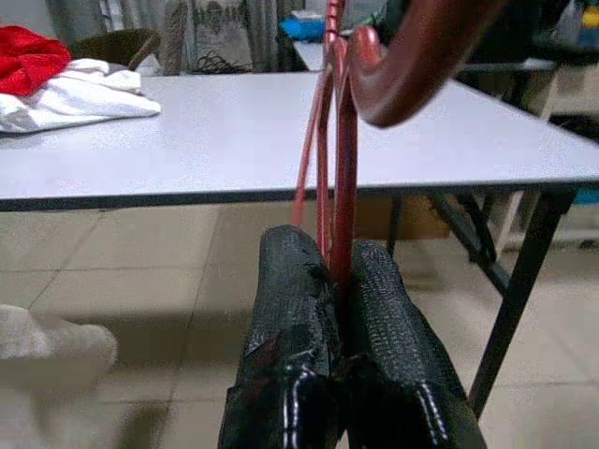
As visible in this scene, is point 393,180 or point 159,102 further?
point 159,102

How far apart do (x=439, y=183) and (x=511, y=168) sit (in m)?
0.102

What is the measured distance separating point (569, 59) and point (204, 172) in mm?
1067

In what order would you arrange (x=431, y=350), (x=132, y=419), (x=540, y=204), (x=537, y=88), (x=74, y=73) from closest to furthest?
(x=431, y=350) < (x=540, y=204) < (x=74, y=73) < (x=132, y=419) < (x=537, y=88)

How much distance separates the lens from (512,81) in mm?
1106

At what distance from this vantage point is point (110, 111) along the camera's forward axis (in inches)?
23.82

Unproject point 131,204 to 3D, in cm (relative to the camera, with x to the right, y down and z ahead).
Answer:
(-16.8, -1.8, 38.7)

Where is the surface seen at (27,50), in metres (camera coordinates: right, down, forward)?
(-0.421, -0.270, 0.598)

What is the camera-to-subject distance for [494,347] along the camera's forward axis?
0.645 metres

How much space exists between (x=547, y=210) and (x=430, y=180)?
0.200 meters

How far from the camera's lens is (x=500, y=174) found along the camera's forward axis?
420 millimetres

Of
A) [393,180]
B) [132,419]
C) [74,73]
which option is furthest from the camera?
[132,419]

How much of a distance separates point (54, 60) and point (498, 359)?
886mm

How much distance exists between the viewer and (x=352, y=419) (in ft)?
0.198

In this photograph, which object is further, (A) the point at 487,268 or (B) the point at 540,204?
(A) the point at 487,268

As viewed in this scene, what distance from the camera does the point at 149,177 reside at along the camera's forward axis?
1.376ft

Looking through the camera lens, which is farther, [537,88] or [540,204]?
[537,88]

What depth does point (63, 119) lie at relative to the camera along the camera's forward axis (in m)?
0.576

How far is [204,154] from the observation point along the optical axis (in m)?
0.477

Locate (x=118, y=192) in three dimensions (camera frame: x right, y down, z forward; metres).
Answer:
(-0.182, -0.030, 0.387)

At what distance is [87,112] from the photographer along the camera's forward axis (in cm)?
59.6

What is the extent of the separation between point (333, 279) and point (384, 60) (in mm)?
42
